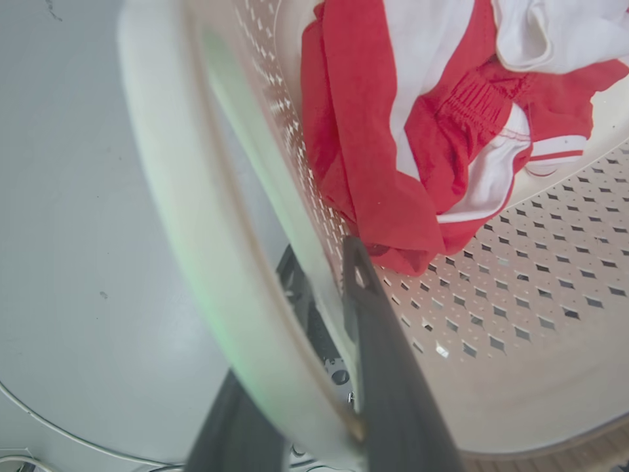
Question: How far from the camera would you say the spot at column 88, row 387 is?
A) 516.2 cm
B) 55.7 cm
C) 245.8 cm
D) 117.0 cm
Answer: B) 55.7 cm

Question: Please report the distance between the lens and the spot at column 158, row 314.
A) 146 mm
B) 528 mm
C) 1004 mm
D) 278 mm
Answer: B) 528 mm

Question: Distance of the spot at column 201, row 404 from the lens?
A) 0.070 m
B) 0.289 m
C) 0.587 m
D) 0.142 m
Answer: C) 0.587 m

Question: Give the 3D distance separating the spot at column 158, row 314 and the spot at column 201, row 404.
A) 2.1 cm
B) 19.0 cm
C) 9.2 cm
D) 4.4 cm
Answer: B) 19.0 cm

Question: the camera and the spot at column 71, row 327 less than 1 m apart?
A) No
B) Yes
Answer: B) Yes

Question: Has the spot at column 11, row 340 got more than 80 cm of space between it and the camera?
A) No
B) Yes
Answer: A) No

